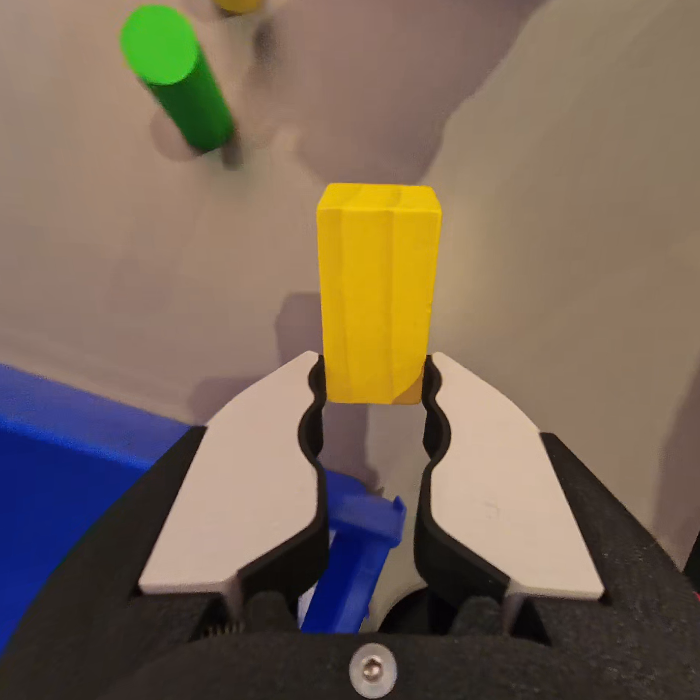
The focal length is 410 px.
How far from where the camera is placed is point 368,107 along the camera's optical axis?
9.89 inches

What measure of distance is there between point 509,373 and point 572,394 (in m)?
0.045

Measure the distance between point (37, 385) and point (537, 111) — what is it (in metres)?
0.322

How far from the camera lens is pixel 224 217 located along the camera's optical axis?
9.88 inches

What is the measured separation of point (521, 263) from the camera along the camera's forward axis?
0.256m

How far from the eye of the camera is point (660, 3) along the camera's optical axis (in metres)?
0.253

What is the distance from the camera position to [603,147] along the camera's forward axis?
0.255 meters

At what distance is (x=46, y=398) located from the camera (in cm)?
20.4

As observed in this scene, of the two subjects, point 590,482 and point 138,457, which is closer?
point 590,482

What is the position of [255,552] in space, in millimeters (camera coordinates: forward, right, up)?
(65, -15, -33)

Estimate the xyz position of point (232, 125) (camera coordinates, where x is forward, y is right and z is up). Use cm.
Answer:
(24.8, -6.4, 12.5)

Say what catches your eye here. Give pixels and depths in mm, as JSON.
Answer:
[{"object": "yellow wooden arch block", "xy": [378, 296], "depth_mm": 111}]

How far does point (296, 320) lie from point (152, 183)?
0.360ft

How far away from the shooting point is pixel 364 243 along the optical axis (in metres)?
0.105

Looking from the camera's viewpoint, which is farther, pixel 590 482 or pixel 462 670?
pixel 590 482

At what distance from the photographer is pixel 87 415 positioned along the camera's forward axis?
19.3 centimetres

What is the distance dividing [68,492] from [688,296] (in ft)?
1.339

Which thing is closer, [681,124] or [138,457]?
[138,457]
